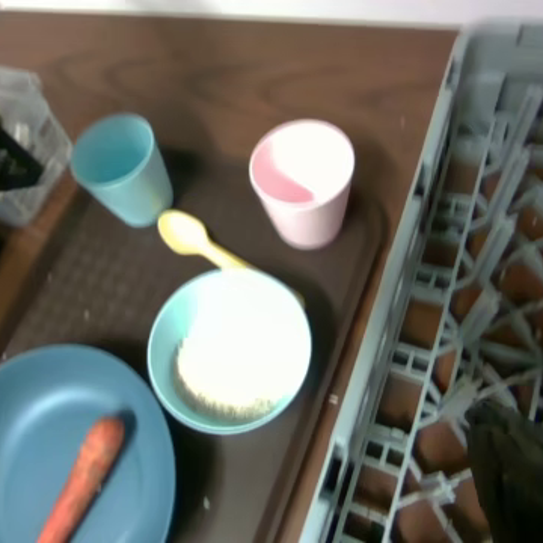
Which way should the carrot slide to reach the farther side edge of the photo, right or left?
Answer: right
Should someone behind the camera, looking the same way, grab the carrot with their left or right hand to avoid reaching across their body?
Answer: left
